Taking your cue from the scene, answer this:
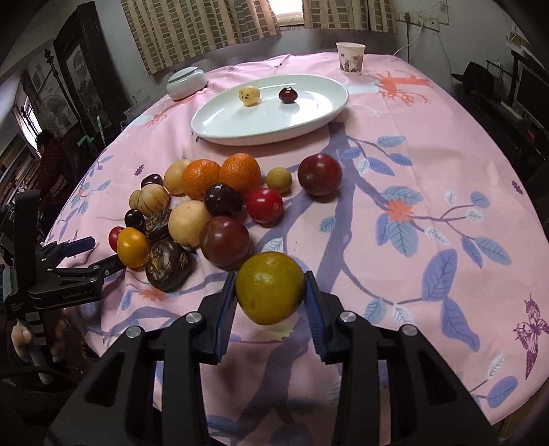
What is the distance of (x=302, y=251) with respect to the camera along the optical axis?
166mm

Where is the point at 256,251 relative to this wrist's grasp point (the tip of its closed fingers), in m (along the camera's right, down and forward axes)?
(-0.014, -0.013, 0.046)

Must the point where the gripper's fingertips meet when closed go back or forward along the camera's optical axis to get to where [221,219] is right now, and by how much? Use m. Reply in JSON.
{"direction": "forward", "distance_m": 0.029}

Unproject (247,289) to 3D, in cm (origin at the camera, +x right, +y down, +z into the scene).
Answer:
(-1.2, 3.3, 10.4)

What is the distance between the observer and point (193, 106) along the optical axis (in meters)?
0.436

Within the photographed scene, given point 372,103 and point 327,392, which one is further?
point 372,103

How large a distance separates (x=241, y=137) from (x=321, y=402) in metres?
0.254

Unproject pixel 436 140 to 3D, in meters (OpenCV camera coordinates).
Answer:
(0.216, -0.111, 0.198)

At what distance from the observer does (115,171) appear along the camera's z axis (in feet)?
1.160

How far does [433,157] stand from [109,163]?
2.029ft

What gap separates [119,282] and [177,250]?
0.091 m

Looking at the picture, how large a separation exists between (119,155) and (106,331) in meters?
0.428

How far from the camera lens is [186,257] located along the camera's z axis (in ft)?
0.550

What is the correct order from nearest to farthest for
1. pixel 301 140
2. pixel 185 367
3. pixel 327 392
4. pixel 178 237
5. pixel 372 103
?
pixel 185 367, pixel 327 392, pixel 178 237, pixel 301 140, pixel 372 103

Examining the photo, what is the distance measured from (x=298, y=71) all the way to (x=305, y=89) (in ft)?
0.661

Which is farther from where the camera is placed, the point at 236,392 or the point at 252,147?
the point at 252,147

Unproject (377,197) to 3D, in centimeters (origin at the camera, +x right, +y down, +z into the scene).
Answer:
(9.8, -2.5, 17.8)

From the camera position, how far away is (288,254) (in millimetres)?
168

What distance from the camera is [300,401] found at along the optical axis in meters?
0.082

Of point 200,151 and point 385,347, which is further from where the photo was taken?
point 200,151

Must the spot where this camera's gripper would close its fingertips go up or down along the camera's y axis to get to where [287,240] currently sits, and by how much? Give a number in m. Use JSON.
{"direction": "up", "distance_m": 0.023}

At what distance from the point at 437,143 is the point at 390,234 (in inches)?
6.52

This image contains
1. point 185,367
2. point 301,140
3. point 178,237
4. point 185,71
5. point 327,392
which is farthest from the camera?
point 185,71

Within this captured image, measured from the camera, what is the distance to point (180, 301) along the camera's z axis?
155mm

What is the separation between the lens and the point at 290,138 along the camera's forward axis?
0.259m

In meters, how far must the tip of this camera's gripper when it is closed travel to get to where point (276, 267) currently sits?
0.028

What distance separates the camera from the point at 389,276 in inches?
5.22
